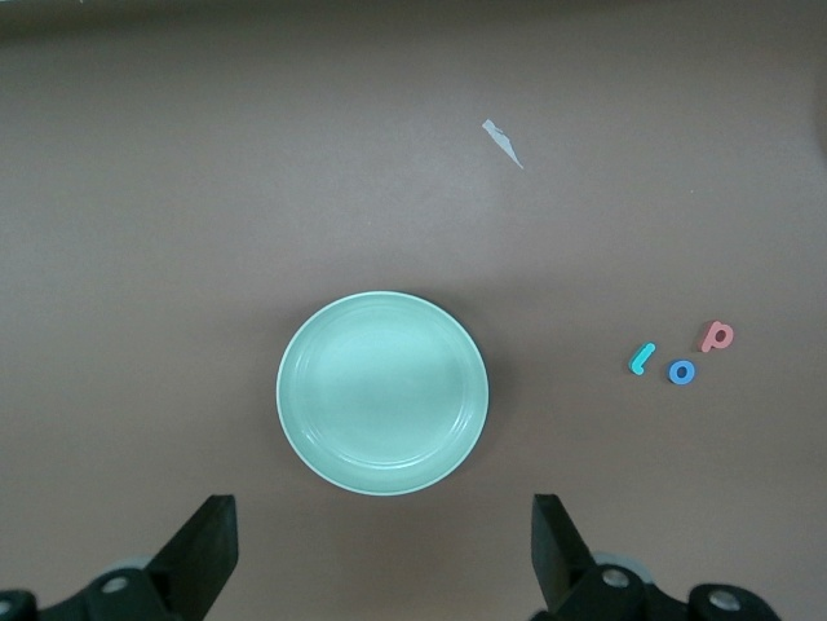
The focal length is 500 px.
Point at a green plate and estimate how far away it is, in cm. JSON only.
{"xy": [383, 382], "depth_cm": 48.7}
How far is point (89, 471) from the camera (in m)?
0.504
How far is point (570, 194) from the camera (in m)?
0.465
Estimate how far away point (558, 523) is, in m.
0.129
